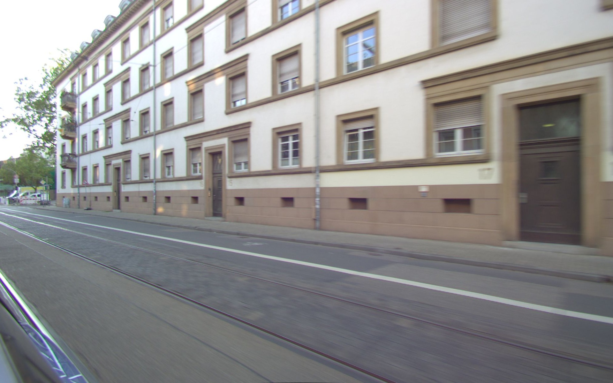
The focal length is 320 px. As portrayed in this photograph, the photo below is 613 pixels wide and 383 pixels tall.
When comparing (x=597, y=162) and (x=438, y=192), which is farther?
(x=438, y=192)

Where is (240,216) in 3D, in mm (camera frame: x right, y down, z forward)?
(-2992, 1267, 15663)

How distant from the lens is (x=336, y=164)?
11920 mm

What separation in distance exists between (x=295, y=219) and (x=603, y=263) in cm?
930

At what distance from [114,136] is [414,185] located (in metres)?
26.2

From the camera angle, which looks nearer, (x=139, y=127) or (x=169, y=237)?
(x=169, y=237)

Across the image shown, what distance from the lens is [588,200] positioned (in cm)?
740

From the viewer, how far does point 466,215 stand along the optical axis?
353 inches

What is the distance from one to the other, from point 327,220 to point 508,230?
5856 millimetres

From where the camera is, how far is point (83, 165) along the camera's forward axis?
32.8m

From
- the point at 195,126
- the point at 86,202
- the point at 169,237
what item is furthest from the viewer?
the point at 86,202

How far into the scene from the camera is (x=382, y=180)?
35.0ft

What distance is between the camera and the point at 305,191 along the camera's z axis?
1290 centimetres

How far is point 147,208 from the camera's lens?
2262cm

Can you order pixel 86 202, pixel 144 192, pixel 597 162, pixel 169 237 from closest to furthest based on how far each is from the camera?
pixel 597 162 < pixel 169 237 < pixel 144 192 < pixel 86 202

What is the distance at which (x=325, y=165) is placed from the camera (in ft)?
40.2

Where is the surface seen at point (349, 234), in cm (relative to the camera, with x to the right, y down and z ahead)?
(172, 152, 1140)

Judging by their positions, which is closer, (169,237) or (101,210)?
(169,237)

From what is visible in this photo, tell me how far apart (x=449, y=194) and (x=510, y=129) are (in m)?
2.23

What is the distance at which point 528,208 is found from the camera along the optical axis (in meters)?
8.29

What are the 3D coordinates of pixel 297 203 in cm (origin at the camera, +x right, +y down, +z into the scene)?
(-18, 53, 1325)

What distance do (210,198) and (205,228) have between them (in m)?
3.43

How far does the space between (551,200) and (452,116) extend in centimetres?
329
